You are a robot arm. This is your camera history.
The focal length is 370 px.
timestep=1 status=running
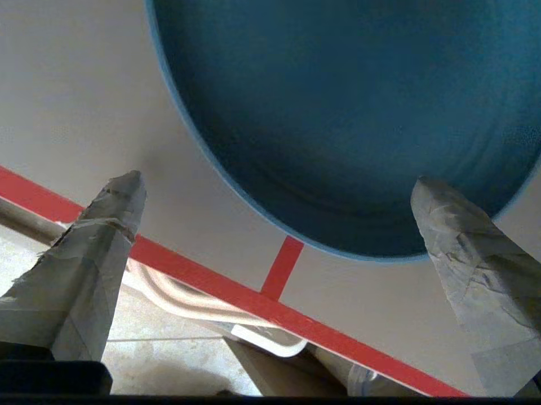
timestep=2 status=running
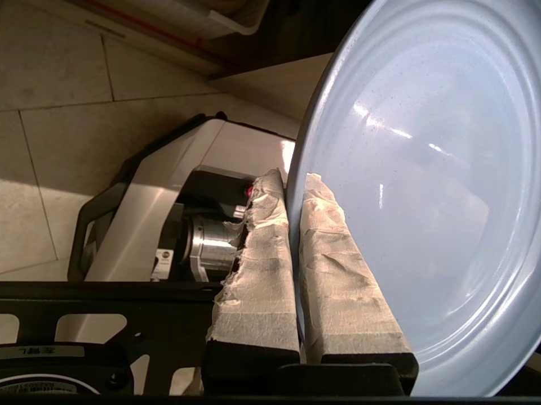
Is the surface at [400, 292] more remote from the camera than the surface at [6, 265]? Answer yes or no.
No
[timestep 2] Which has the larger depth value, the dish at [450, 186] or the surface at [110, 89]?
The surface at [110, 89]
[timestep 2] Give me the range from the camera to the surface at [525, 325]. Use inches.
7.5 inches
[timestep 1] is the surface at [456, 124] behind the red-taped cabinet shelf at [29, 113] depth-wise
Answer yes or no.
Yes
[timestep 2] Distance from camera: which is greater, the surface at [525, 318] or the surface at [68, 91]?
The surface at [68, 91]
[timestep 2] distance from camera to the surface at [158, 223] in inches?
25.3 inches
